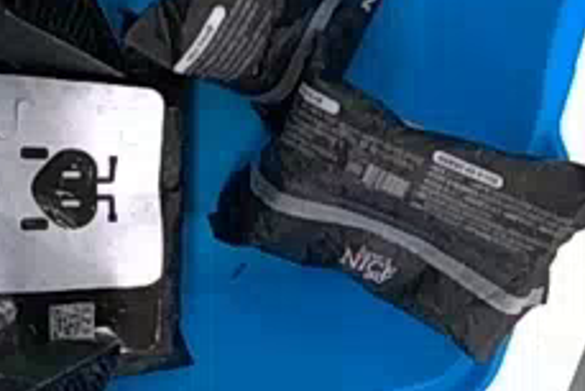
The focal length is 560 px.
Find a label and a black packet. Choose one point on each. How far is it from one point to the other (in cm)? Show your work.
Label: at (65, 233), depth ≈ 17.2 cm
Black packet: at (389, 203), depth ≈ 18.0 cm
Offset in the image plane ≈ 10.3 cm
Depth offset = 18.0 - 17.2 = 0.8 cm
Straight-line distance = sqrt(offset in the image plane^2 + depth offset^2) = sqrt(10.3^2 + 0.8^2) = 10.3 cm
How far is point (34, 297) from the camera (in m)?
0.176
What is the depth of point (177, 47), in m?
0.144
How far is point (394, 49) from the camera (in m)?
0.233
